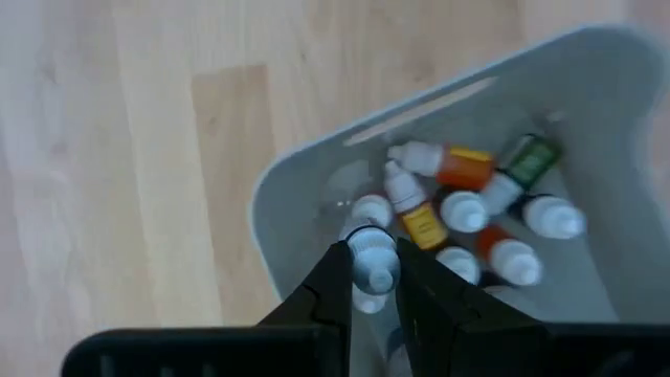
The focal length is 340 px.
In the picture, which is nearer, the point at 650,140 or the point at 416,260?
the point at 416,260

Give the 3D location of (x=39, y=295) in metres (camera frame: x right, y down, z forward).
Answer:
(-0.211, 0.073, 0.237)

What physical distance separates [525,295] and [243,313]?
160 millimetres

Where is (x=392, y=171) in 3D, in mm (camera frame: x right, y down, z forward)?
(24, -9, 148)

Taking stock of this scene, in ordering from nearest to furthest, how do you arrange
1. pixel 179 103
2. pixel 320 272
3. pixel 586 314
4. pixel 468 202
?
pixel 320 272 → pixel 468 202 → pixel 586 314 → pixel 179 103

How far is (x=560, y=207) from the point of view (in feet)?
0.483

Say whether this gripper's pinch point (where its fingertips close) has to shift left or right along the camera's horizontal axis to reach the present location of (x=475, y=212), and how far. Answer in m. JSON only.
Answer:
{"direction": "right", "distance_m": 0.051}

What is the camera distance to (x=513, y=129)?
15.6 cm

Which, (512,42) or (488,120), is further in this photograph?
(512,42)

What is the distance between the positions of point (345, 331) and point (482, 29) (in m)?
0.178

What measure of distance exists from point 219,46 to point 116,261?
156 mm

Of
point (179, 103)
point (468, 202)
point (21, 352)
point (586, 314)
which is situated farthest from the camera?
point (21, 352)

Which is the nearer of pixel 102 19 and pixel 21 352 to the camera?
pixel 102 19

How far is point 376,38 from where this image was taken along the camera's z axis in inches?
7.40

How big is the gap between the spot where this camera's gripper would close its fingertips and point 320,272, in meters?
0.030

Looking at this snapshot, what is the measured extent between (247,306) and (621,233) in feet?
0.651

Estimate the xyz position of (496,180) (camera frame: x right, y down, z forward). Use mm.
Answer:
(71, -5, 150)

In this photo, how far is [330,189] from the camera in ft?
0.536

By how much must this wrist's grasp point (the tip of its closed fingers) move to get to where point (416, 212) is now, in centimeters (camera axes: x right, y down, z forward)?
(2.5, -1.0, 4.2)

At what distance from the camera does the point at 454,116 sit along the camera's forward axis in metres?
0.153

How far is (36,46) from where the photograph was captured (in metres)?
0.223

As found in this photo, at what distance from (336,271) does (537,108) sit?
0.425 feet

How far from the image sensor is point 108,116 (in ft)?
0.716

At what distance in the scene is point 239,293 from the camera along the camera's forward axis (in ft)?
0.694

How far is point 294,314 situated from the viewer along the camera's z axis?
0.063m

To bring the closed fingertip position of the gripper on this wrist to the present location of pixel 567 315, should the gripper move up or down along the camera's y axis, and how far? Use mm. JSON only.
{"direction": "down", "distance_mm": 43}

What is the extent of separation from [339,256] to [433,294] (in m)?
0.030
